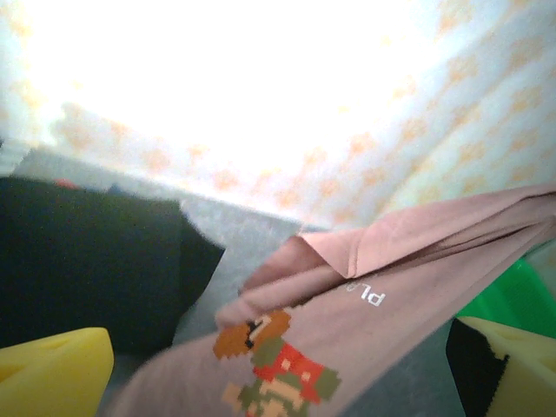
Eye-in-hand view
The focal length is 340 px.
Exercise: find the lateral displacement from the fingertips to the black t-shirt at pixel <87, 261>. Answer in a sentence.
Measured sideways from the fingers, the position of the black t-shirt at pixel <87, 261> is 23.7 centimeters to the left.
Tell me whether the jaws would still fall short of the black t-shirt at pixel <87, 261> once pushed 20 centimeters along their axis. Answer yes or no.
Yes.
